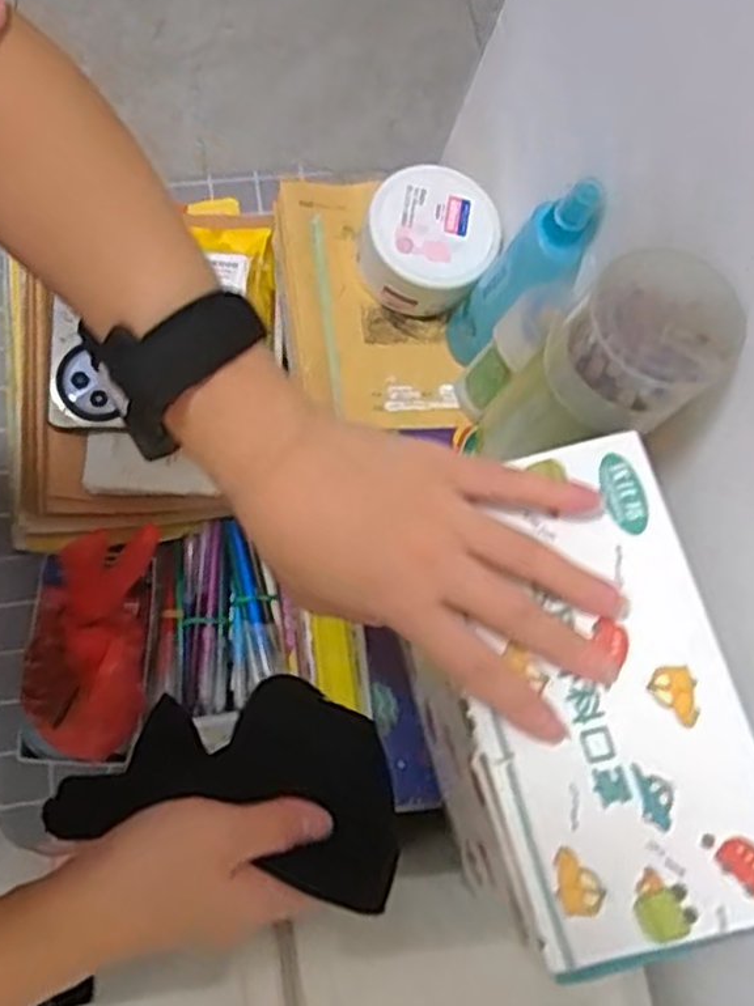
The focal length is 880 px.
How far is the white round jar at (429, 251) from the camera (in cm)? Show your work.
Edge pixels: (429, 164), (429, 318)
Actual size ≈ 11.1 cm
Size in the image = 318 - 164 = 154 px
Distance = focal length × actual size / size in the image = 880 × 11.1 / 154 = 63.4 cm
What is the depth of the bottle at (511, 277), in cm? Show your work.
Edge pixels: (600, 185), (460, 364)
Actual size ≈ 14.4 cm
Size in the image = √((600 - 460)² + (364 - 185)²) = 227 px
Distance = focal length × actual size / size in the image = 880 × 14.4 / 227 = 55.8 cm
